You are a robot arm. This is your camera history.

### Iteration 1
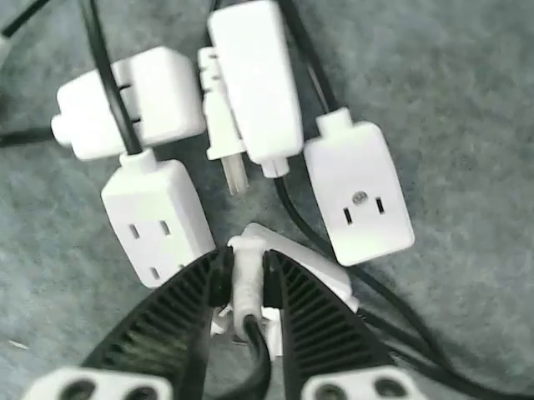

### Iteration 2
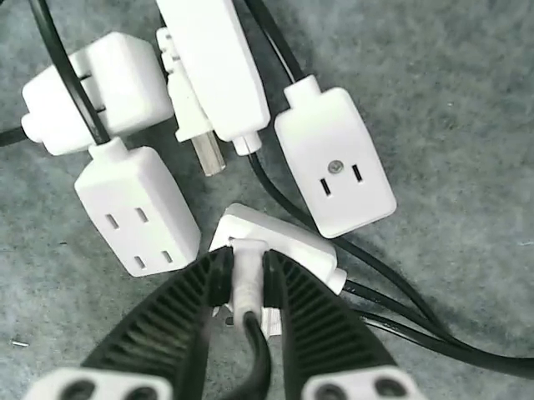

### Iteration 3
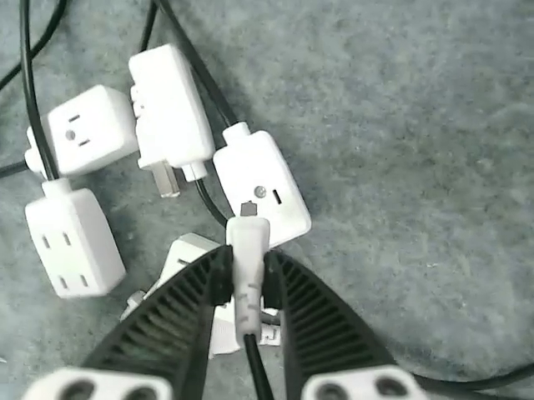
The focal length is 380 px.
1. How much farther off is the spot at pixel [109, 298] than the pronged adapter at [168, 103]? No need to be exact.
Looks like 36mm.
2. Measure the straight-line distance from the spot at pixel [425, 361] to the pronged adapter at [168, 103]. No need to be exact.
That's roughly 171mm.
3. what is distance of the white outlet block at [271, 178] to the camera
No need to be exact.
171mm.
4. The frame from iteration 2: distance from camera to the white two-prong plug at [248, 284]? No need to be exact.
122mm.
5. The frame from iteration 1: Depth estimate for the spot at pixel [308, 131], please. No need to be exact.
Estimated at 147mm.
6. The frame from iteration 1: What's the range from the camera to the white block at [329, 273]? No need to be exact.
Approximately 152mm.
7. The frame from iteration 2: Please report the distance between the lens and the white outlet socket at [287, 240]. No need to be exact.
Its depth is about 148mm.
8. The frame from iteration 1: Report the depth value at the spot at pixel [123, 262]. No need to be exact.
About 170mm from the camera.
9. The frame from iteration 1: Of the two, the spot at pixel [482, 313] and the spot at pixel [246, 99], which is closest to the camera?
The closer one is the spot at pixel [246, 99].
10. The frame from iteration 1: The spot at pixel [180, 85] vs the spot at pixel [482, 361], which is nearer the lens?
The spot at pixel [180, 85] is closest.
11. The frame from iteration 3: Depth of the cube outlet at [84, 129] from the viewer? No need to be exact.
I'd estimate 183mm.
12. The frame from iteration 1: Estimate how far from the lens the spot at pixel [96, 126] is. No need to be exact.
Roughly 137mm.
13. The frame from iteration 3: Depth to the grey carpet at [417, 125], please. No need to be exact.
The depth is 173mm.
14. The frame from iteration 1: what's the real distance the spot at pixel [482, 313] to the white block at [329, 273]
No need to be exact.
About 70mm.
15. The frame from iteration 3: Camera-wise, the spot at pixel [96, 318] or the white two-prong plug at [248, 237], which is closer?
Should be the white two-prong plug at [248, 237].
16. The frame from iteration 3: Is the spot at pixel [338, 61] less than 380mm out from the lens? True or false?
true
